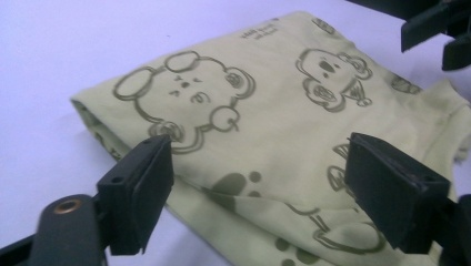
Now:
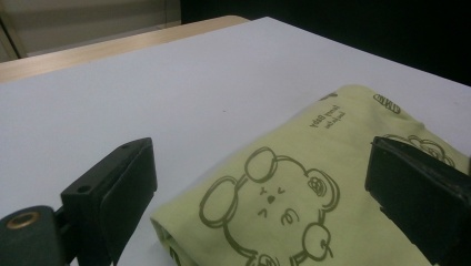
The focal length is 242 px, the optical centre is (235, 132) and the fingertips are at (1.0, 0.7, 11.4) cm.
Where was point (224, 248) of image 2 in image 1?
[133, 116]
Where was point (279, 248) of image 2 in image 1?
[185, 119]
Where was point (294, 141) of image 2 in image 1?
[221, 47]
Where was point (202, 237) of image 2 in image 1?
[112, 106]
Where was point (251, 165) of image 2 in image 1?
[172, 61]
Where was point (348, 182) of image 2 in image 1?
[265, 79]
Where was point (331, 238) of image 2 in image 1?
[239, 118]
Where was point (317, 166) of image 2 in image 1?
[237, 66]
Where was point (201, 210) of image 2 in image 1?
[115, 88]
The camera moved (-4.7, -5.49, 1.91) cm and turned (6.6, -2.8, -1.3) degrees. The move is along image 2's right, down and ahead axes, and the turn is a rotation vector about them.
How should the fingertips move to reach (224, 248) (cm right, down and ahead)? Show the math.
Match in image 1: (133, 116)
Lens distortion: small
With the camera's turn undone = (133, 116) rotated by (-6.6, 2.8, 1.3) degrees = (147, 142)
Parallax in y = 142 - 248 = -106 px
Pixels from centre = 142 - 132 = 10 px
Depth = (focal length * move down - pixels from centre * move ahead) / parallax = (242 * (-5.49) - 10 * 1.91) / (-106) = (-1328.58 - 19.1) / (-106) = -1347.68 / (-106) = 12.7 cm
Right of the camera = (x - centre x) * depth / focal length = (224 - 235) * 12.7 / 242 = -0.6 cm
Down from the camera = (y - centre y) * depth / focal length = (248 - 132) * 12.7 / 242 = 6.1 cm
From the fingertips = (right, down, depth) - fingertips = (-0.6, 6.1, 12.7) - (1.0, 0.7, 11.4) = (-1.6, 5.4, 1.3) cm
Between the fingers? no
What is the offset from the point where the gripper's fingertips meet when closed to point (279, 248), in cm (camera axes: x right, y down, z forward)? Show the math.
Match in image 1: (185, 119)
Lens distortion: small
With the camera's turn undone = (185, 119) rotated by (-6.6, 2.8, 1.3) degrees = (197, 146)
Parallax in y = 146 - 248 = -102 px
Pixels from centre = 146 - 132 = 14 px
Depth = (focal length * move down - pixels from centre * move ahead) / parallax = (242 * (-5.49) - 14 * 1.91) / (-102) = (-1328.58 - 26.74) / (-102) = -1355.32 / (-102) = 13.3 cm
Right of the camera = (x - centre x) * depth / focal length = (279 - 235) * 13.3 / 242 = 2.4 cm
Down from the camera = (y - centre y) * depth / focal length = (248 - 132) * 13.3 / 242 = 6.4 cm
From the fingertips = (right, down, depth) - fingertips = (2.4, 6.4, 13.3) - (1.0, 0.7, 11.4) = (1.4, 5.7, 1.9) cm
Between the fingers? no
